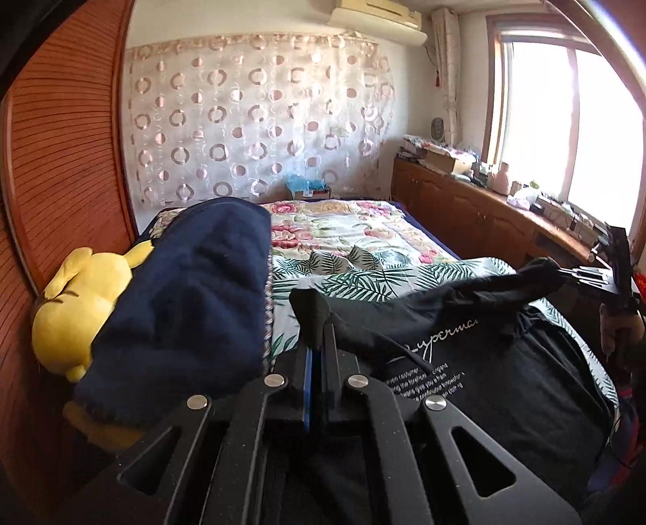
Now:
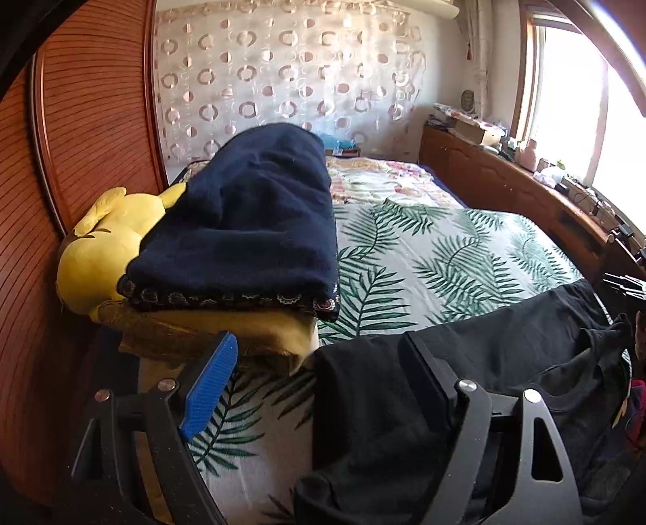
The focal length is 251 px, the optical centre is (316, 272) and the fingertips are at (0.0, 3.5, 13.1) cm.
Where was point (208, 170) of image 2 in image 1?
[140, 282]
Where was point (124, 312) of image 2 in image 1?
[84, 420]
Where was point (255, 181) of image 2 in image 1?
[184, 292]
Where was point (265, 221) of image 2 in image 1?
[192, 341]
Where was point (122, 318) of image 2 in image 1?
[84, 425]
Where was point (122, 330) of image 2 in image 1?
[85, 433]
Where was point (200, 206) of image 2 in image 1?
[129, 329]
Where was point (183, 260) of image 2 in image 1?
[120, 390]
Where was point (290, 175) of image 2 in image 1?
[223, 275]
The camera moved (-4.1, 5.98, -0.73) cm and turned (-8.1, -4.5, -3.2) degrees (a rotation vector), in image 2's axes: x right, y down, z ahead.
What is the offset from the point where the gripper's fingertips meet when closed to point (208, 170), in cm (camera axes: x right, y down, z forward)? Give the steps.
In image 1: (140, 282)
Lens distortion: too large to triangulate
Estimated depth ~ 16.9 cm
Right of the camera ~ -8.3 cm
Down from the camera ~ -7.8 cm
Offset = (right, down, depth) - fingertips = (-8.3, -7.8, 16.9) - (0.0, 3.5, 13.1) = (-8.3, -11.3, 3.8) cm
Between the fingers? no
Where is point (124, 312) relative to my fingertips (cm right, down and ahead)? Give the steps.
In image 1: (84, 420)
Lens distortion: too large to triangulate
Estimated depth ~ 14.0 cm
Right of the camera ~ -13.9 cm
Down from the camera ~ 2.9 cm
Offset = (right, down, depth) - fingertips = (-13.9, 2.9, 14.0) - (0.0, 3.5, 13.1) = (-13.9, -0.6, 0.9) cm
Between the fingers? no
